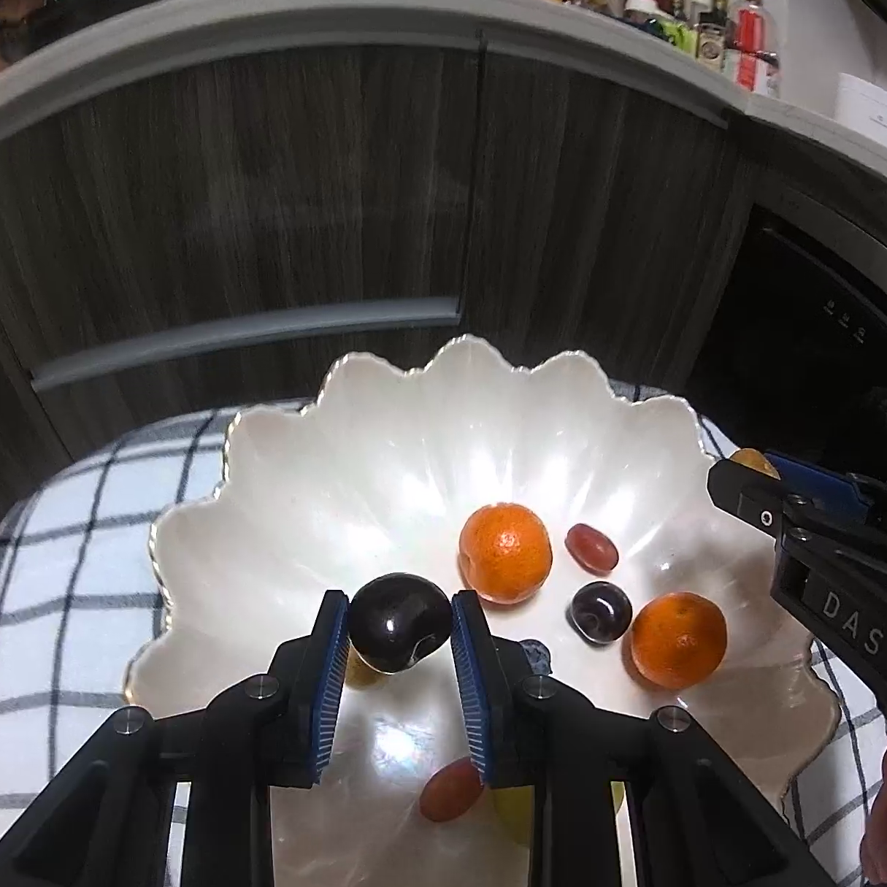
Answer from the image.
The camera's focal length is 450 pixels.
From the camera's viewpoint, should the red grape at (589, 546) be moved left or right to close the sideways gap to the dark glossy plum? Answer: left
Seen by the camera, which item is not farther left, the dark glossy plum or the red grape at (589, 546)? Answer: the red grape
